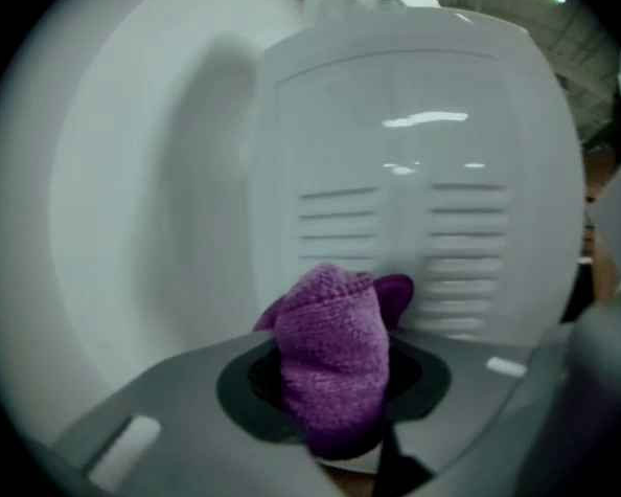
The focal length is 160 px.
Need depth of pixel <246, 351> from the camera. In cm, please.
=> Around 6.9 centimeters.
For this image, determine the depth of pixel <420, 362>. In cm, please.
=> Its depth is about 4.9 centimeters.
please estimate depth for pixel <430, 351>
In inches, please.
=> 2.1 inches, roughly.
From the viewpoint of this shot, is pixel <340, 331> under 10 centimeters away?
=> yes
